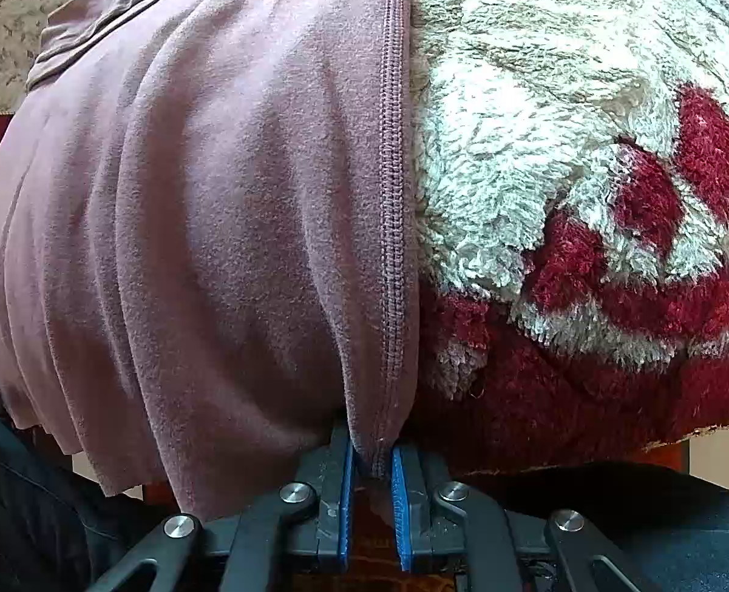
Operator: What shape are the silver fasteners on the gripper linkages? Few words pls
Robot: Small round discs
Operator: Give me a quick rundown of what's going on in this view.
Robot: A two-jaw gripper with blue pads is at the edge of a dusty pink cloth, with a bunched bit of the cloth between its jaws. To the right is a fluffy cream and dark red textile, and dark fabric shows in both lower corners.
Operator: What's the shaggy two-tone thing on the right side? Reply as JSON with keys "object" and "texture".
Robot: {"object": "thick pile textile, like a rug or mat", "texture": "fluffy"}
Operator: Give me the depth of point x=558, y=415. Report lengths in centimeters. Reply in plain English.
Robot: Point x=558, y=415 sits about 9.7 centimeters away.
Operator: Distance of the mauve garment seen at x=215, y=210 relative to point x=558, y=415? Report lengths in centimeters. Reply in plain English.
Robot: It's about 11.4 centimeters.
